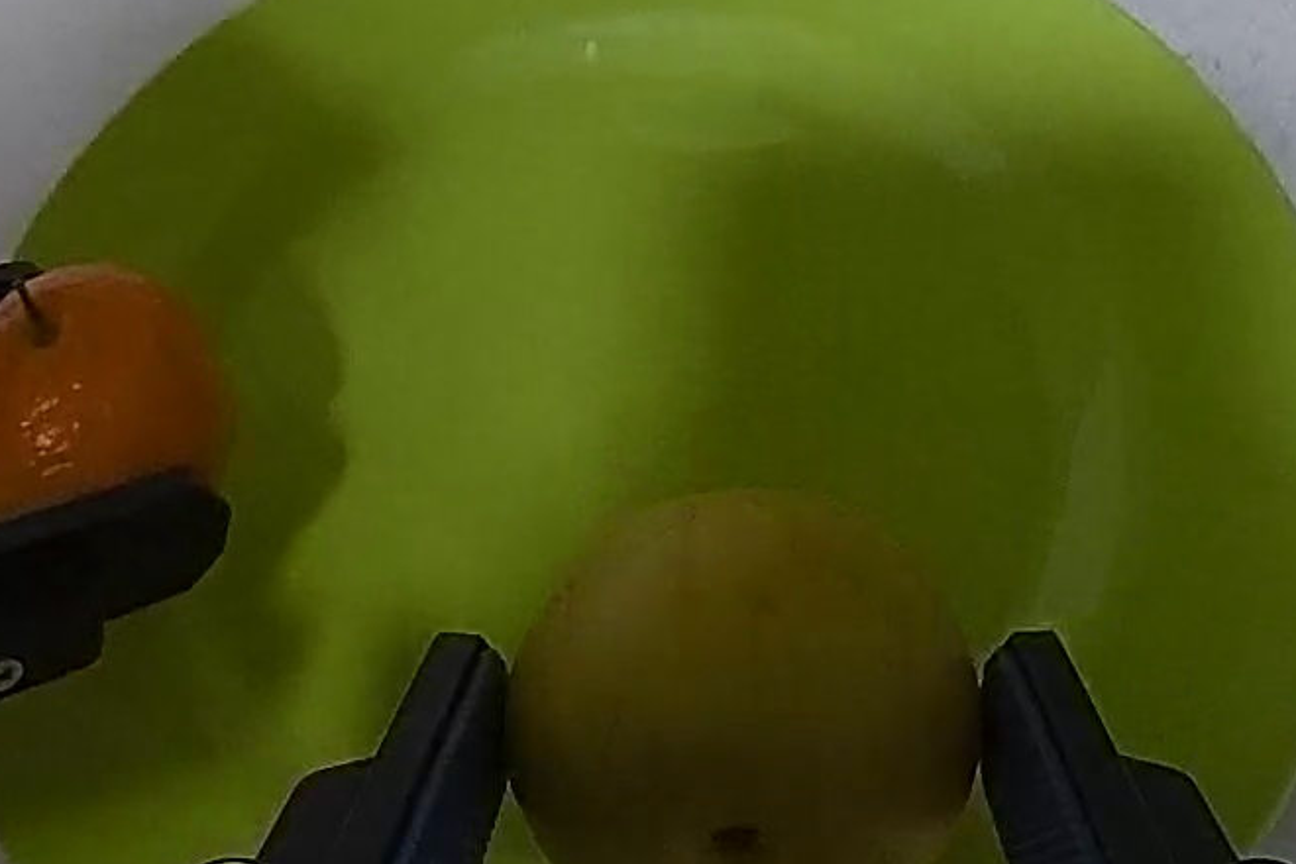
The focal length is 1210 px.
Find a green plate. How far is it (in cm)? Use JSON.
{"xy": [729, 163], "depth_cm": 20.6}
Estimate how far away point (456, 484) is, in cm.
17.8
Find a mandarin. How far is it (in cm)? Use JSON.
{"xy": [95, 389], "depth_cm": 14.0}
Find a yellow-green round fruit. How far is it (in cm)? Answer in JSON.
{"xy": [743, 713], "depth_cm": 9.8}
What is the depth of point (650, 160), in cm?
20.8
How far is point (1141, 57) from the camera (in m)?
0.19
